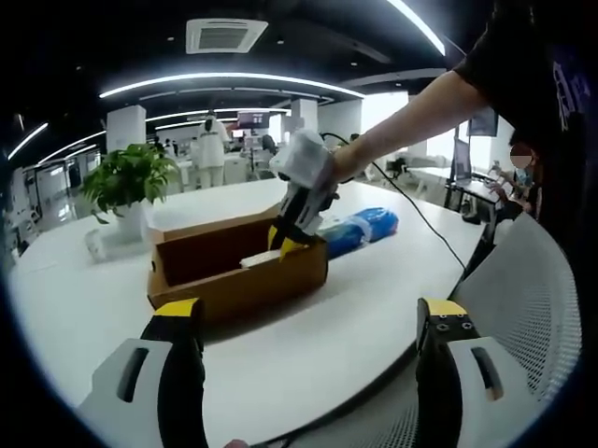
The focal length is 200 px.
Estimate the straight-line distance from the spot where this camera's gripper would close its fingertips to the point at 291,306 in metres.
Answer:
0.20

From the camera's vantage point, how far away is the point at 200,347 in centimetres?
7.4

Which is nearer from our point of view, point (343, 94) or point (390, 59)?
point (390, 59)

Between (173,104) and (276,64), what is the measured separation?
11.663 ft

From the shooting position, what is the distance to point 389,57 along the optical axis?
2.90 metres

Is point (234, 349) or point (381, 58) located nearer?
point (234, 349)

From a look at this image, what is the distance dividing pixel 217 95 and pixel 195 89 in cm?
104.4

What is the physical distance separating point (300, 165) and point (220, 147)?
2.74 m

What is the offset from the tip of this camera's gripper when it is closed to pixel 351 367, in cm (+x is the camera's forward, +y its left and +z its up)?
(6.8, -5.9, -14.2)

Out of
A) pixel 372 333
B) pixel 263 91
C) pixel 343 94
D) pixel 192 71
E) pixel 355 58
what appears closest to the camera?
pixel 372 333

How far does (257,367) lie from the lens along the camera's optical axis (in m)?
0.19

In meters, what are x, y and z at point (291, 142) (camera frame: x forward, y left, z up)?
(0.254, 0.021, 0.099)

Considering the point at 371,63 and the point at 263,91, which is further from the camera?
the point at 263,91

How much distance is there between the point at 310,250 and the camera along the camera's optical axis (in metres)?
0.30

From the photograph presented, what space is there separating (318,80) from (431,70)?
9.811 ft

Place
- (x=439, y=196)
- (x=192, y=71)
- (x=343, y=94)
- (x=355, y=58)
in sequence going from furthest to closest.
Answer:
(x=343, y=94)
(x=355, y=58)
(x=192, y=71)
(x=439, y=196)

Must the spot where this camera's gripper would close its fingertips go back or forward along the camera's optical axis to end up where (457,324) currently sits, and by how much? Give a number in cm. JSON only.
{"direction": "back", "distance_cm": 6.0}

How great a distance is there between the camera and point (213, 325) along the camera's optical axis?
0.784ft

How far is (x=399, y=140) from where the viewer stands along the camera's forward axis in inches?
9.66

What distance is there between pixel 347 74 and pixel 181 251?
5.63 m

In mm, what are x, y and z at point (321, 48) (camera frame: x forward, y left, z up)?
(2893, -291, 3369)

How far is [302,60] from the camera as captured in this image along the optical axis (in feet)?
11.28

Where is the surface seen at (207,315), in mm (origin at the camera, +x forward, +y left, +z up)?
(230, 141, -141)

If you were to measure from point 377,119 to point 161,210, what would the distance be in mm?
5940

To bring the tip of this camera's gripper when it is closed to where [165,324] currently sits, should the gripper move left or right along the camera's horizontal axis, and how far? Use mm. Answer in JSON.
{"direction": "left", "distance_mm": 68}

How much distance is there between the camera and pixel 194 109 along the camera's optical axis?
5.09 meters

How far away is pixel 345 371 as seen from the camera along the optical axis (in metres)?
0.19
